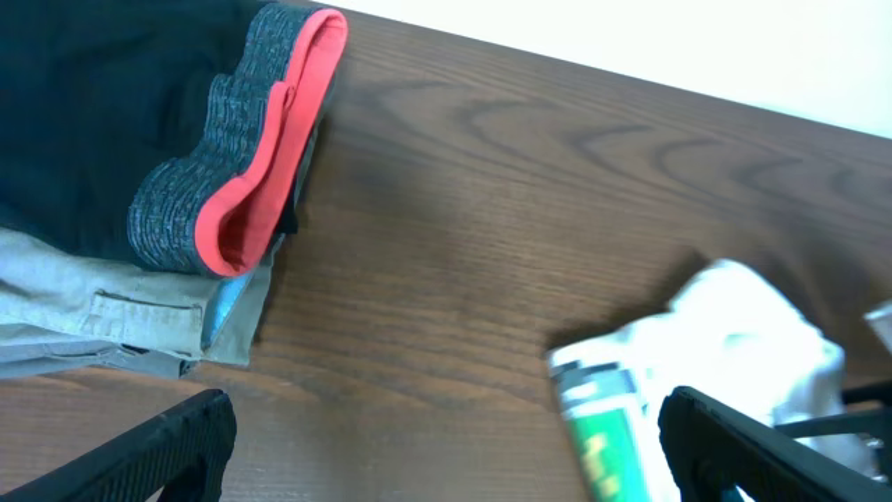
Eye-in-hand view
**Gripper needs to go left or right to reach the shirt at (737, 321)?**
right

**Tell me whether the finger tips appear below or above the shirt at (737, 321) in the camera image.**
below

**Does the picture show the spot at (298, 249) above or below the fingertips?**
above

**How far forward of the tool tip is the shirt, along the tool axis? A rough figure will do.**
23 centimetres

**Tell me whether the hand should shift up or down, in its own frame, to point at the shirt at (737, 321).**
down

